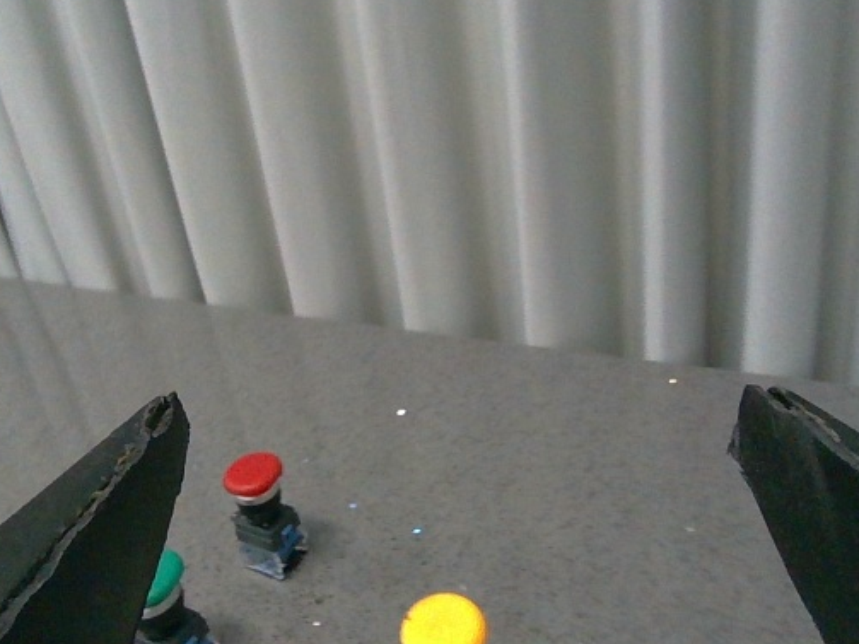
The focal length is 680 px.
If the gripper drifted off the red-capped button at pixel (253, 474) and ended up over the yellow cap at pixel (443, 627), which way did it drift, left or right? right
Would a small rightward step of the gripper, as seen by the wrist camera, shrink its side-to-side gap to the red-capped button at pixel (253, 474)? no
